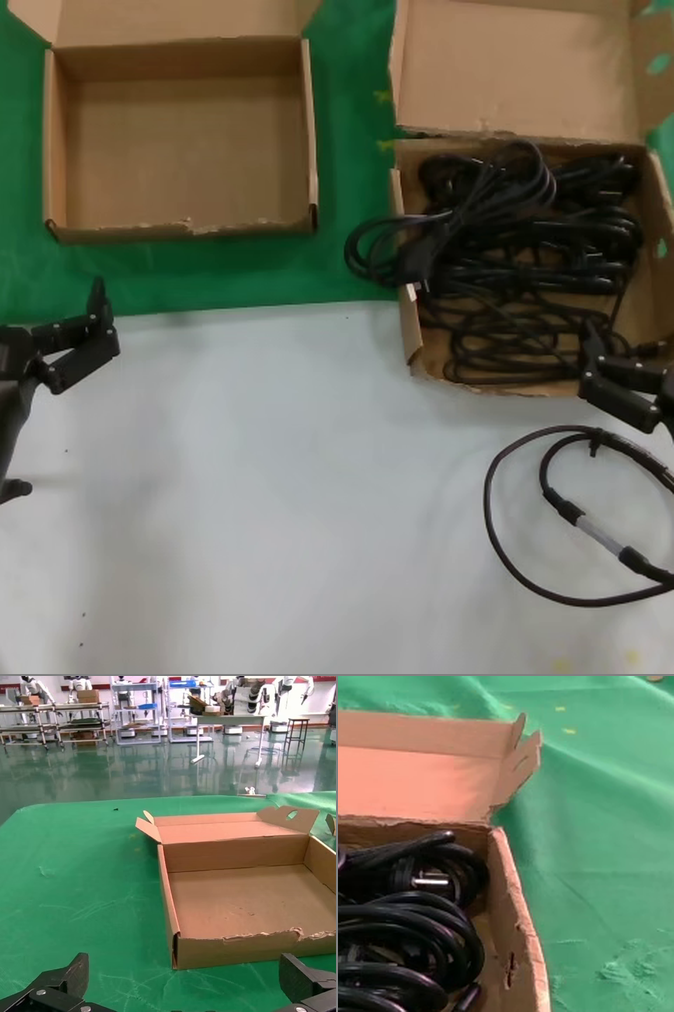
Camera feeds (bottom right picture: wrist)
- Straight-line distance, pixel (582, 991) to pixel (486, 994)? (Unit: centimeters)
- 5.1 cm
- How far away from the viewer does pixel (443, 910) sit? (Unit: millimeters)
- 287 mm
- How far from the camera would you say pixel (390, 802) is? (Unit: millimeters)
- 418 mm
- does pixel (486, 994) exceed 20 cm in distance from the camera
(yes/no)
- yes
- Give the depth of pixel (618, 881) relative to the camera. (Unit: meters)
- 0.375 m
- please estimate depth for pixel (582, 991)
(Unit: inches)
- 11.9 in
